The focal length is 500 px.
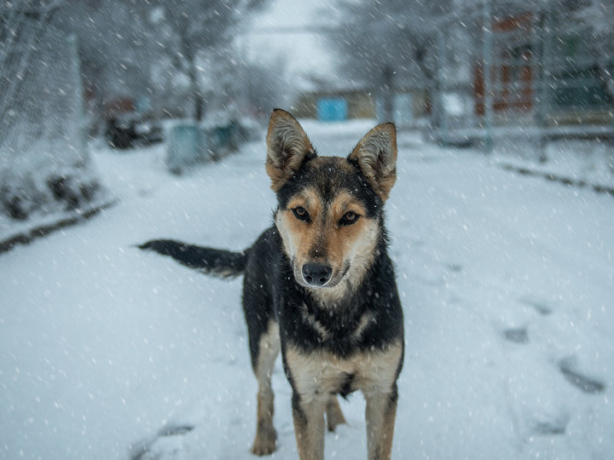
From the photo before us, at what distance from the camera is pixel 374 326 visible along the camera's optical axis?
2131 millimetres

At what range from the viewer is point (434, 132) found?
877 inches

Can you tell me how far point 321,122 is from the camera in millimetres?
53692

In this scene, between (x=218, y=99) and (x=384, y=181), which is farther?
(x=218, y=99)

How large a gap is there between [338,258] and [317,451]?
33.1 inches

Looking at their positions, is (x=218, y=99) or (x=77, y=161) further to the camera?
(x=218, y=99)

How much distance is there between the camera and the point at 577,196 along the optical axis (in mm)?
8053

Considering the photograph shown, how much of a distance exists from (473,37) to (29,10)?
18366mm

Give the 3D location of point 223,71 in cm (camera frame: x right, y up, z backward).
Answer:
(-445, 851, -2780)

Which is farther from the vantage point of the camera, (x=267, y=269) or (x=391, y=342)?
(x=267, y=269)

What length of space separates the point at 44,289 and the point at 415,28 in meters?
22.8

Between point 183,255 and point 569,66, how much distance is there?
1649cm

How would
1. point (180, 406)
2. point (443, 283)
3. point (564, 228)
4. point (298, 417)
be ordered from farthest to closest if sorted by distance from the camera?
point (564, 228) > point (443, 283) > point (180, 406) > point (298, 417)

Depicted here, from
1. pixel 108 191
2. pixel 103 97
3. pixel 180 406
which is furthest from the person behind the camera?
pixel 103 97

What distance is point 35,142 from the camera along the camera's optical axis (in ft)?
27.2

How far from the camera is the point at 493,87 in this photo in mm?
19484

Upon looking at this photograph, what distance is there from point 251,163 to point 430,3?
14700 millimetres

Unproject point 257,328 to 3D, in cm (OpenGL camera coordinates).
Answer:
(-27, -56, -276)

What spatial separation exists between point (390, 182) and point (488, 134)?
1424 cm

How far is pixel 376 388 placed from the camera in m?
2.11

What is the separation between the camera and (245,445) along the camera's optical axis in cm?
271

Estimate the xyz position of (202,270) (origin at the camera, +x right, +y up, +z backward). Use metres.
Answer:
(-0.69, -0.28, -3.33)

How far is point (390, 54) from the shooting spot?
31.0 metres
